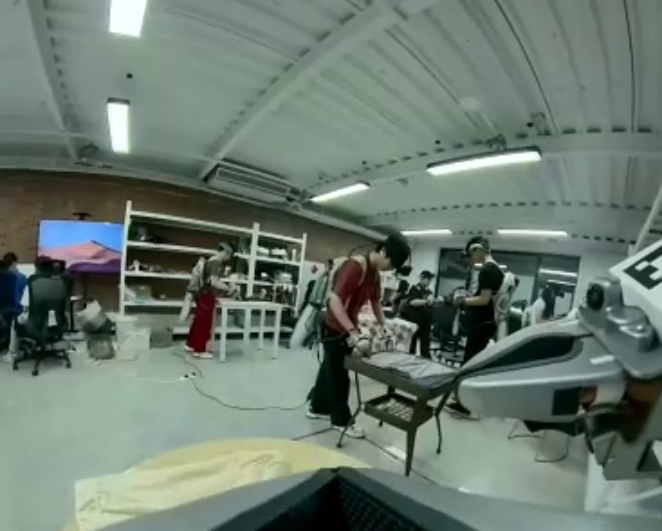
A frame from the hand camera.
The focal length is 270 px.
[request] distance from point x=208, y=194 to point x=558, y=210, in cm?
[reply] That's roughly 567 cm.
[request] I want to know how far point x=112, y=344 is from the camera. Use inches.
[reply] Roughly 108 in from the viewpoint.
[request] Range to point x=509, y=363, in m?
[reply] The camera is 0.17 m from point x=509, y=363.
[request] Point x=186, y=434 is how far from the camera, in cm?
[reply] Approximately 148 cm.
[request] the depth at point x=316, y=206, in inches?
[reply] That's 219 in.
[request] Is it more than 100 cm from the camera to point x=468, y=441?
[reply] yes
